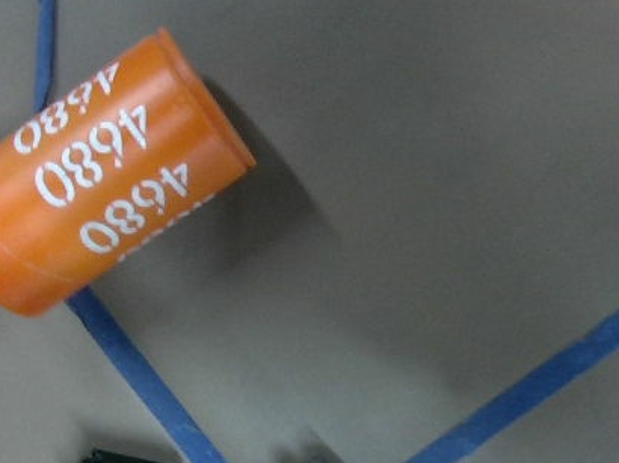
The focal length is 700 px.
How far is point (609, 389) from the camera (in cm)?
22.4
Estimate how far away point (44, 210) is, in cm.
18.3
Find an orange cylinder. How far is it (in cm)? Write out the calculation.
Location: (98, 174)
Endpoints: (39, 114), (133, 249)
Size in pixels = √((133 − 39)² + (249 − 114)²) = 165 px
True size ≈ 4.4 cm
Depth = focal length × true size ÷ size in pixels = 700 × 4.4 ÷ 165 = 18.7 cm
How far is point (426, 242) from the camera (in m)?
0.22
